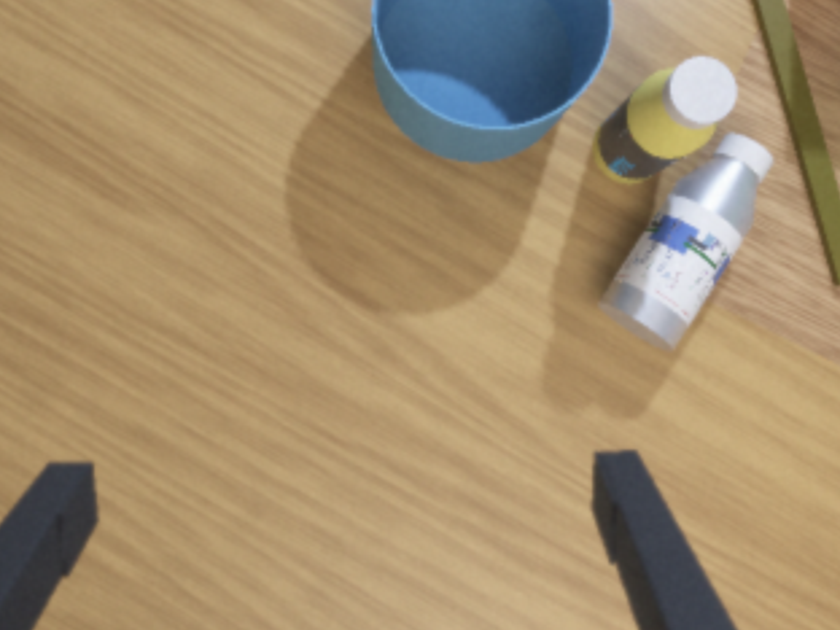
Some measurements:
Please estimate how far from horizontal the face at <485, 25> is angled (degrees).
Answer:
0
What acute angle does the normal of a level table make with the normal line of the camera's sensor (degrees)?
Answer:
3
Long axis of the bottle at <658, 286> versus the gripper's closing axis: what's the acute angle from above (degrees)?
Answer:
55
